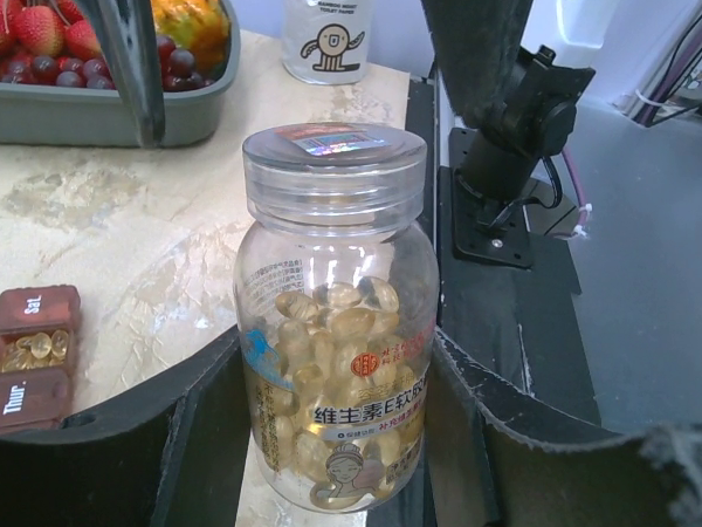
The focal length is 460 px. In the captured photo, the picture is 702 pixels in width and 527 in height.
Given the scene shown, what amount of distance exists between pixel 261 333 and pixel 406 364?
1.35 inches

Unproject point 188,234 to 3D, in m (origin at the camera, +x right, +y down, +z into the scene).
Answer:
(-0.124, -0.022, 0.352)

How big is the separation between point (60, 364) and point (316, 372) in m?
0.22

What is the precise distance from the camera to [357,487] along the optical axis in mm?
118

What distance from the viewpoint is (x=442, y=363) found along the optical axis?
10.8 centimetres

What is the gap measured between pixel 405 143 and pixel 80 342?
10.40 inches

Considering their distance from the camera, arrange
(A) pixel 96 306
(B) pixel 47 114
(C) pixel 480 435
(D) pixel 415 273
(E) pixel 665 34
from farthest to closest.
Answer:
(E) pixel 665 34
(B) pixel 47 114
(A) pixel 96 306
(D) pixel 415 273
(C) pixel 480 435

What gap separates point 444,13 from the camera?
12.0 centimetres

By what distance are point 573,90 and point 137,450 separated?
0.37m

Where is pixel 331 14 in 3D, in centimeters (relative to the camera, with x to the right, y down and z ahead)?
(-2.1, -26.4, 48.2)

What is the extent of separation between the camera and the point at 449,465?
3.76 inches

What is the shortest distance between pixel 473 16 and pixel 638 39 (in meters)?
0.63

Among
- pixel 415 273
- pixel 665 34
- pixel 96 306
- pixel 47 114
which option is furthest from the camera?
pixel 665 34

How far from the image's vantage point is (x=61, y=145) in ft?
1.27

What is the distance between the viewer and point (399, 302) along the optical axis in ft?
0.33

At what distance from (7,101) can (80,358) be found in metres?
0.21

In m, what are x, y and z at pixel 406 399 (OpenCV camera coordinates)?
(0.013, 0.033, 0.110)

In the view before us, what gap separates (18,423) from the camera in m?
0.22

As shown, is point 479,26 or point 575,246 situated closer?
point 479,26

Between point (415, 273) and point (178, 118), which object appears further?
point (178, 118)

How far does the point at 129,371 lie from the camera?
27.4 cm

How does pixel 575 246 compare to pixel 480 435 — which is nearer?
pixel 480 435

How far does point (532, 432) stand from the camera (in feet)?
0.21
